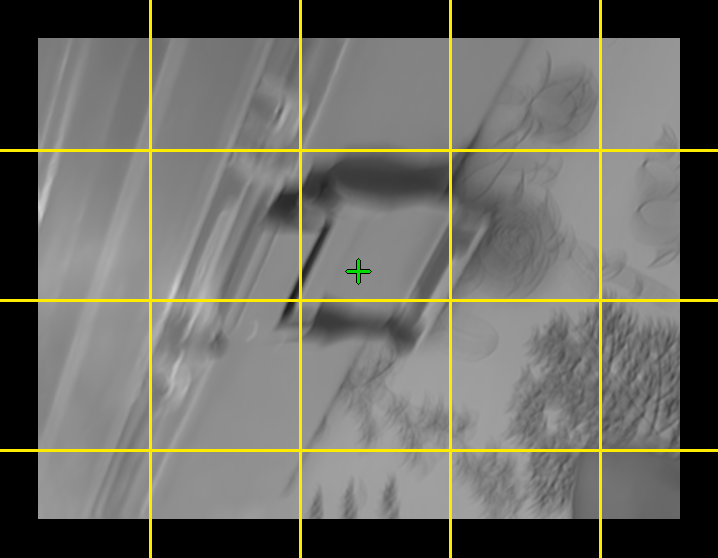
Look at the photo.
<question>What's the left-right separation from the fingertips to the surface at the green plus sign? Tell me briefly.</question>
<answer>Looks like 0.8 in right.</answer>
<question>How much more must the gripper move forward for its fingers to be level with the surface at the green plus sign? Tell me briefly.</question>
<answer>About 4.1 in.</answer>
